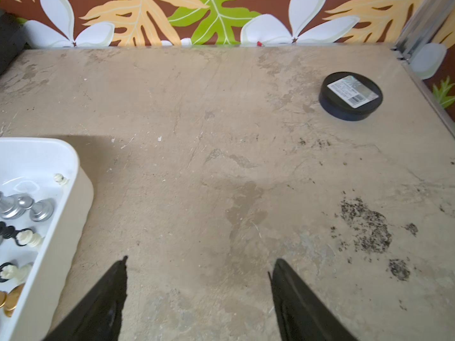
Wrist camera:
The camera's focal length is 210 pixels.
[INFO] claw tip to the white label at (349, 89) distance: 35.3 centimetres
